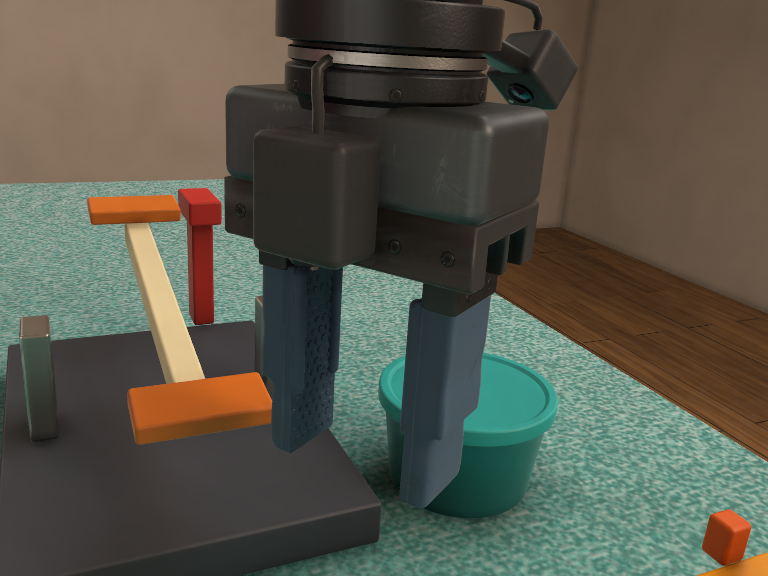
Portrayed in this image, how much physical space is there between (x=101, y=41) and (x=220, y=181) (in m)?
2.074

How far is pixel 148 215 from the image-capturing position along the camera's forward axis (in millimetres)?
508

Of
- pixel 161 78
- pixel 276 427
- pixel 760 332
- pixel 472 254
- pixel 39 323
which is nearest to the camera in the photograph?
pixel 472 254

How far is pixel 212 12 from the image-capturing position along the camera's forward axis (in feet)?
10.023

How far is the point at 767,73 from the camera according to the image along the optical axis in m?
2.932

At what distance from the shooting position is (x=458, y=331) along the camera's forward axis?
0.228 meters

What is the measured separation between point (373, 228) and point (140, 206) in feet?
1.124

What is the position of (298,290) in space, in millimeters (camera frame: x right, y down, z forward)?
(-30, 1, 255)

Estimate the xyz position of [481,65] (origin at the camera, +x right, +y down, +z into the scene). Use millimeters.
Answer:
(29, -66, 216)

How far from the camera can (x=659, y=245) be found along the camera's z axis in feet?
11.579

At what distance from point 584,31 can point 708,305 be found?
1650 millimetres

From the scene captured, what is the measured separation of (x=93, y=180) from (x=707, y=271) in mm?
2724

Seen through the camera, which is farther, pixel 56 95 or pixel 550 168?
pixel 550 168

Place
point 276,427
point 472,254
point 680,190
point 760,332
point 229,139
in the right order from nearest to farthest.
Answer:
point 472,254, point 229,139, point 276,427, point 760,332, point 680,190

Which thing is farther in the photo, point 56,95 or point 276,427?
point 56,95

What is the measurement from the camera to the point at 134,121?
3070mm

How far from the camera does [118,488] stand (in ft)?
1.226

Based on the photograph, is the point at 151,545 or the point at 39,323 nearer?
the point at 151,545

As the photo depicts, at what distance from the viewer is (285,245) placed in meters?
0.210

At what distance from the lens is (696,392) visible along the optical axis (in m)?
2.283

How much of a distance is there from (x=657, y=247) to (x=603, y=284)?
48.8 cm

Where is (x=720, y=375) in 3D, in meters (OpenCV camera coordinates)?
(1.118, 0.291, 2.416)

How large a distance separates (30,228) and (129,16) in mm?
2362
